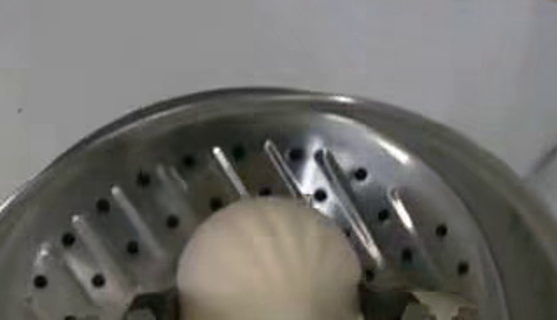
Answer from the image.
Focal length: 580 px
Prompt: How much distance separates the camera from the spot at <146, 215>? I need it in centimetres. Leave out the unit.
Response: 27.5

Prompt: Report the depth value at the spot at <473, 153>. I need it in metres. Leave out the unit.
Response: 0.229

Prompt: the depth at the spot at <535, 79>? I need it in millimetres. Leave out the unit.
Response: 467

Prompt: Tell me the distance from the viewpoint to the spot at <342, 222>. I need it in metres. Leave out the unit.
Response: 0.295

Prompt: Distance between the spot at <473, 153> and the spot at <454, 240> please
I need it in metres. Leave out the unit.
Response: 0.090

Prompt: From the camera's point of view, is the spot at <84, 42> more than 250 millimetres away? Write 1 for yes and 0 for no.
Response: 1

